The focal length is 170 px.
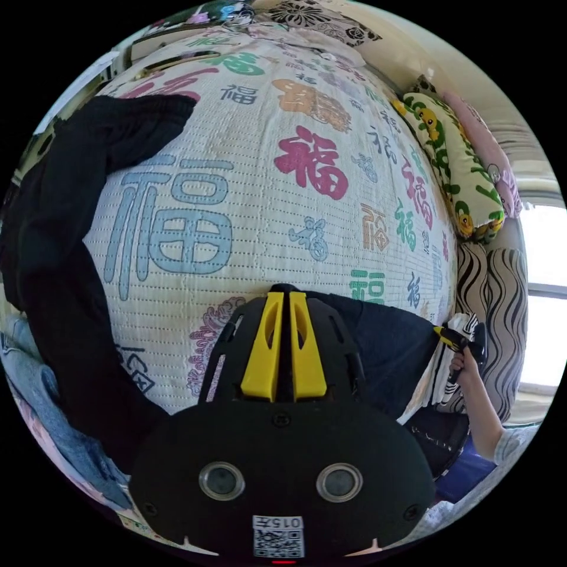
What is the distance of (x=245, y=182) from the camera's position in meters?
0.165

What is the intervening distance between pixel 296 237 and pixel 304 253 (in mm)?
21

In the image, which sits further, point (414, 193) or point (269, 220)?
point (414, 193)

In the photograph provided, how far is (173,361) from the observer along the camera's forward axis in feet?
0.462

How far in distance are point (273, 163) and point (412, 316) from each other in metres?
0.397

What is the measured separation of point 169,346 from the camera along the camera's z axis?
139 millimetres

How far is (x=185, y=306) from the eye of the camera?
14.7cm

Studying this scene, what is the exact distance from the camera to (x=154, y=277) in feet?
0.436

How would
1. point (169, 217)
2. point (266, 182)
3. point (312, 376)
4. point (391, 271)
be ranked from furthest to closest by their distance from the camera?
point (391, 271)
point (266, 182)
point (169, 217)
point (312, 376)

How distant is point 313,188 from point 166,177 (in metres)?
0.186

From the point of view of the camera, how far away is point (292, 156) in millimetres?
186

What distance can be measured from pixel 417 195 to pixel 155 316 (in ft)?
2.097

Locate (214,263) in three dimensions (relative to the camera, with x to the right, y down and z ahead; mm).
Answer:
(-73, -27, 158)

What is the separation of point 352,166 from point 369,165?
5.9cm

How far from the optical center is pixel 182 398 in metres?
0.142

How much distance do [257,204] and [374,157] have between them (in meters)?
0.305

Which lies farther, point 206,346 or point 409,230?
point 409,230

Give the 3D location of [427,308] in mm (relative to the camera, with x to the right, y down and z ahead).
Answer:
(397, 52, 367)

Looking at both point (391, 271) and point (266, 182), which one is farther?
point (391, 271)

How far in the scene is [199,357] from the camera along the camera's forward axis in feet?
0.498

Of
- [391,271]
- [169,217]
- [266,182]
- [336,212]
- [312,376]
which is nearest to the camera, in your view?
[312,376]

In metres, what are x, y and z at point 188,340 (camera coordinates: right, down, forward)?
(-0.100, 0.051, 0.148)

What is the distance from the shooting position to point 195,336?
0.151 meters
